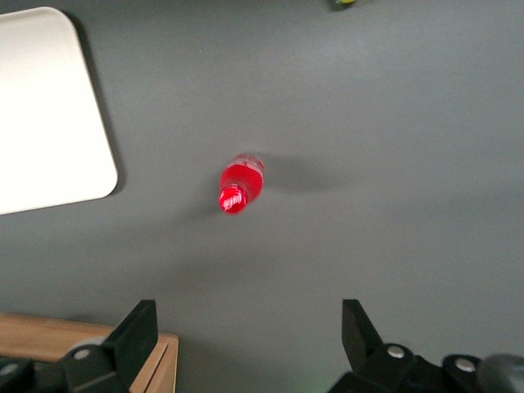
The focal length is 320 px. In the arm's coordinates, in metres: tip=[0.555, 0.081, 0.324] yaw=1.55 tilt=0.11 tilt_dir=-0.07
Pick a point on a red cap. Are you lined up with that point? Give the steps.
Red cap: pixel (233, 196)
Spot straight below the gripper: (261, 181)
Offset right in the image ≈ -0.022 m
Offset up in the image ≈ 0.019 m (as if seen from straight overhead; perspective puts the point's pixel below the landing spot)
Image right, in the arm's axes = (cos(yaw), sin(yaw)) = (cos(1.55), sin(1.55)) = (0.021, 1.000)
Image up, in the arm's axes = (-sin(yaw), cos(yaw)) = (-1.000, 0.021)
Move = offset right · image right + offset up · image up = -0.022 · (0.021, 1.000) + 0.019 · (-1.000, 0.021) = (-0.019, -0.022) m
New position = tip + move = (0.555, 0.081) + (-0.019, -0.022) = (0.536, 0.059) m
Length of the move = √((-0.019)² + (-0.022)²) = 0.029 m
Lined up (within 0.02 m)? 0.029 ≥ 0.02, so no
